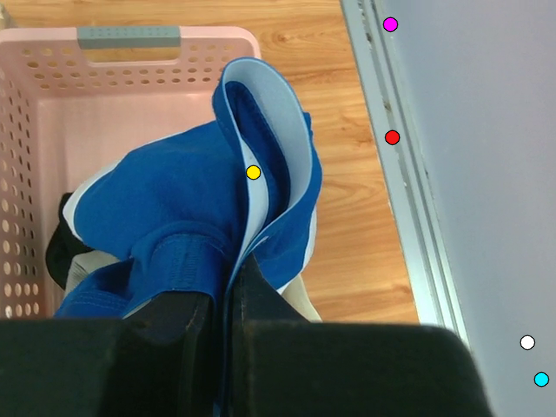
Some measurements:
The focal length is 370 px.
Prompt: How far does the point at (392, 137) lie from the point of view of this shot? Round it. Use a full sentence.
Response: The camera is separated from the point at (392, 137) by 46 cm.

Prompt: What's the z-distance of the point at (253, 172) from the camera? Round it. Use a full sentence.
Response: The point at (253, 172) is at a depth of 13 cm.

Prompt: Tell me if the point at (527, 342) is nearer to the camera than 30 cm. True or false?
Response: false

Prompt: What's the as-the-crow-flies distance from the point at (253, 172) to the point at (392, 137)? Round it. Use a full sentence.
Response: The segment joining the point at (253, 172) and the point at (392, 137) has a length of 37 cm.

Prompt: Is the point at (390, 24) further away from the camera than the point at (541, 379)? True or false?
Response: true

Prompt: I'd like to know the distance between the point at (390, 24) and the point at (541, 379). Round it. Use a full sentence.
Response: A string stretched from the point at (390, 24) to the point at (541, 379) would measure 44 cm.

